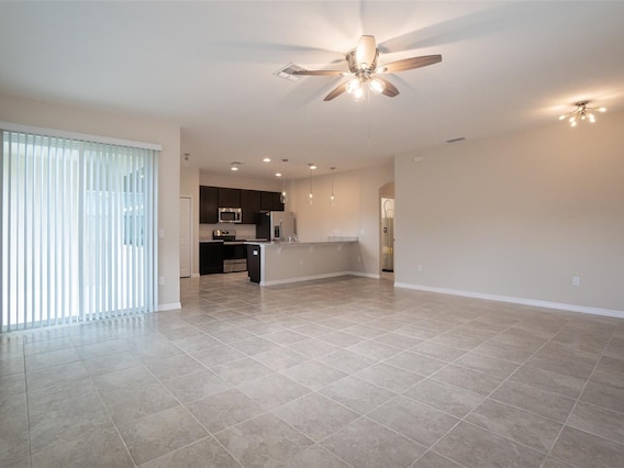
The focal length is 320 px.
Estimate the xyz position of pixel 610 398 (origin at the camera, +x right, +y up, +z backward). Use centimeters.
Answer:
(211, -116, -221)

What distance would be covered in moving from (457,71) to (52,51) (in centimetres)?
373

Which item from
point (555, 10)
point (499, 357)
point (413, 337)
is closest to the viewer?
point (555, 10)

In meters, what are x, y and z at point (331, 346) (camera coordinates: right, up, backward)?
(0.20, -1.15, -3.29)

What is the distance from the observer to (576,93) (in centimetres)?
367

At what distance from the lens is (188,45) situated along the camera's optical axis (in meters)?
2.79

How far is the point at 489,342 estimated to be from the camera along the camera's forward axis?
3.35 metres

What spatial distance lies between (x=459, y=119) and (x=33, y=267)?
19.0 feet

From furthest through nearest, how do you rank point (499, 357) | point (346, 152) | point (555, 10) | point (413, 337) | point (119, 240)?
point (346, 152)
point (119, 240)
point (413, 337)
point (499, 357)
point (555, 10)

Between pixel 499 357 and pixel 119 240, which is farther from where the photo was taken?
pixel 119 240

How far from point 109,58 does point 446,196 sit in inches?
213

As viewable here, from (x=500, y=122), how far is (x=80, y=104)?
223 inches

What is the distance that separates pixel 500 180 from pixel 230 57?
462 cm

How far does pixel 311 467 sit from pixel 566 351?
288cm

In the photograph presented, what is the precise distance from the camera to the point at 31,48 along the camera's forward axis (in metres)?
2.87

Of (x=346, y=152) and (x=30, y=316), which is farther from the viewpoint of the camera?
(x=346, y=152)

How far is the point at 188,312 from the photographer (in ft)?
15.5

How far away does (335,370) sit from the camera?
8.94 ft

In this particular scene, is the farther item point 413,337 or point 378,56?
point 413,337

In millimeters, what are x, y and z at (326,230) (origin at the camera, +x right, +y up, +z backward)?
(444, 113, -9420)

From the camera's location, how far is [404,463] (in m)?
1.63

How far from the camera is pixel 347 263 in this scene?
8713 mm

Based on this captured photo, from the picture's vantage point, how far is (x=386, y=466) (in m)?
1.61
